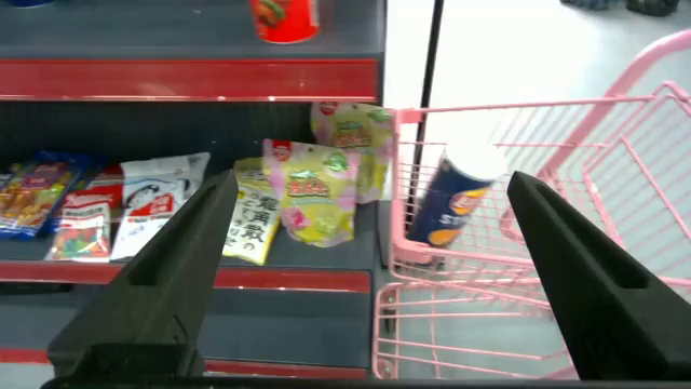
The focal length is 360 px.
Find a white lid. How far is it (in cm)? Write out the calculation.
Position in the image: (476, 158)
Opposite edges: (446, 158), (506, 164)
Size in pixels = sqrt((506 - 446)^2 + (164 - 158)^2) = 60 px
True size: about 7.0 cm
Distance from the camera = focal length * true size / size in pixels = 360 * 7.0 / 60 = 42.0 cm
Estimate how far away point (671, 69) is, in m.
2.119
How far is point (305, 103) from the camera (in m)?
0.731
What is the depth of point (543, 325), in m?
1.120
